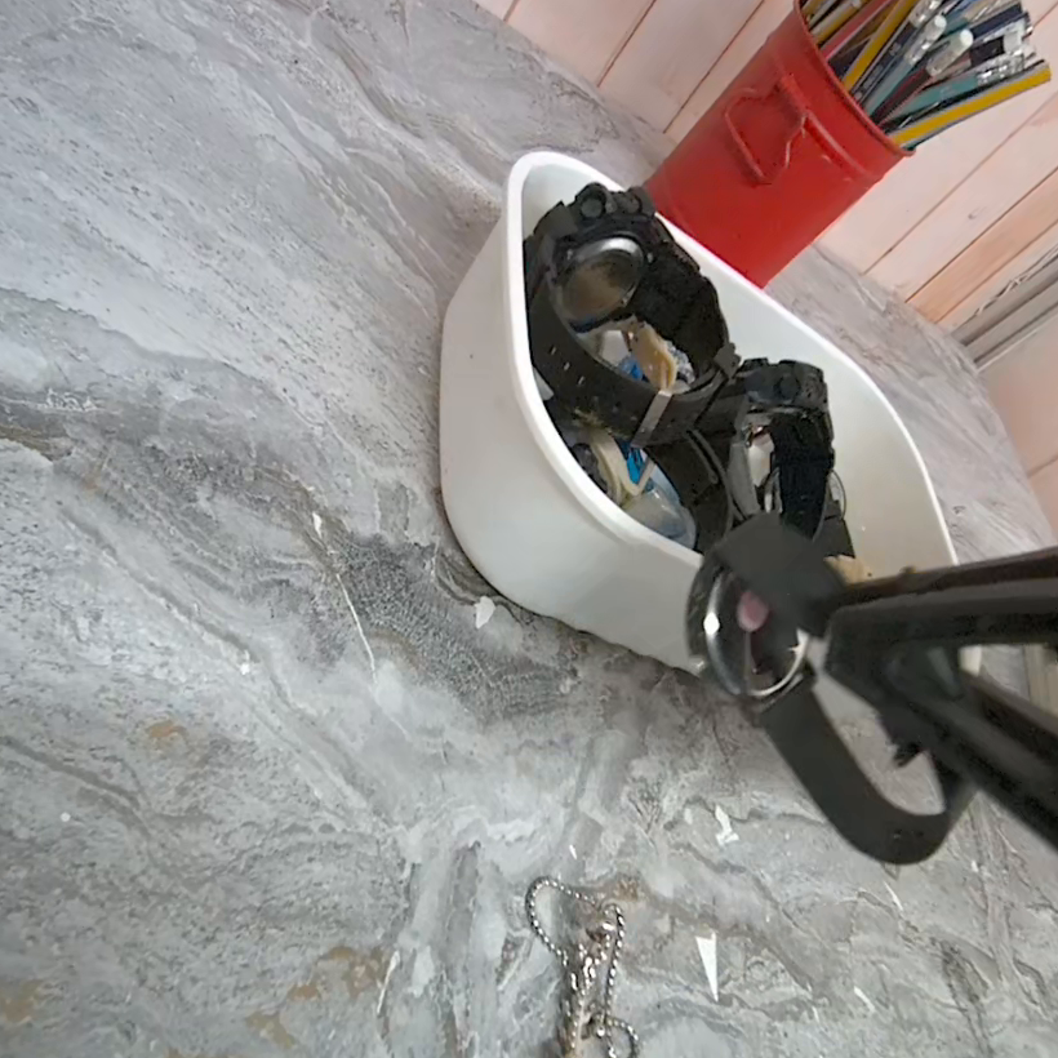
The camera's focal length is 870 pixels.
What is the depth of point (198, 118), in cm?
30.6
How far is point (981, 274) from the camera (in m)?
0.782
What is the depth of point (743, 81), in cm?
44.4
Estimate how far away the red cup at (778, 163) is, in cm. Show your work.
True size ≈ 8.3 cm
Opposite edges: (718, 97), (831, 222)
Size in pixels = sqrt((831 - 718)^2 + (222 - 97)^2) = 169 px
Depth = focal length * true size / size in pixels = 870 * 8.3 / 169 = 42.7 cm
